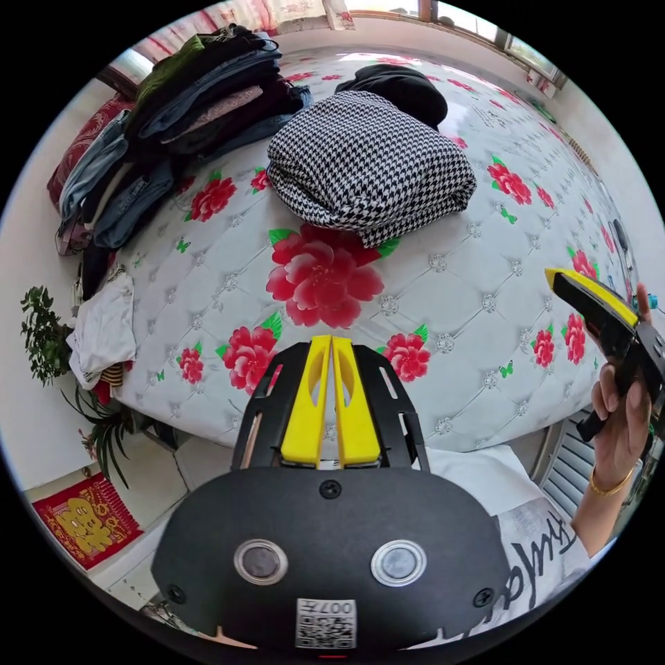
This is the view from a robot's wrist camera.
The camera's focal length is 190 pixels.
- Taking pixel column 321, row 165 as the reference, how far behind it is pixel column 318, row 247 in depth? I need it in centimetres.
- 11.1cm.
- Taking pixel column 501, row 285 as the reference, how far behind it is pixel column 196, row 424 in depth? I need it in centimetres.
- 10.5cm.
- In this picture, how far from the camera is pixel column 323, row 303? I need it in centimetres.
- 37.3cm.
- How far is pixel column 257, row 377 from me, looking through this camera? I need it in centimetres.
- 39.5cm.
- Checking: how far is pixel column 321, row 165 from pixel column 257, row 377? I need it in centimetres.
- 43.6cm.
